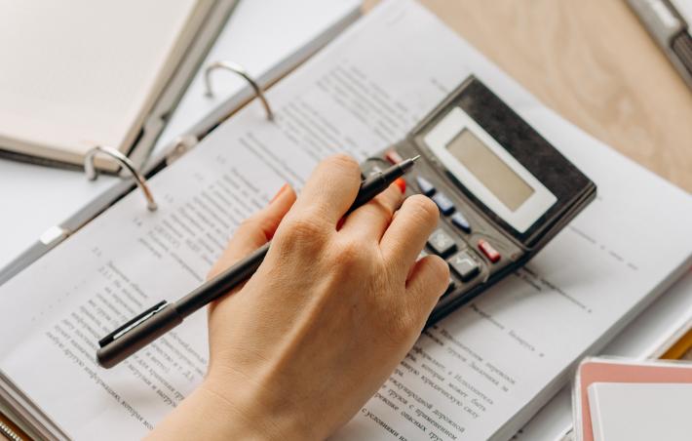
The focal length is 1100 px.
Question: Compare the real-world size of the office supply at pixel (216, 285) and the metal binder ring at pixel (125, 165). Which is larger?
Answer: The office supply.

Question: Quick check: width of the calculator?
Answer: 87 mm.

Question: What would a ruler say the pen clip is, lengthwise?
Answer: 31 mm.

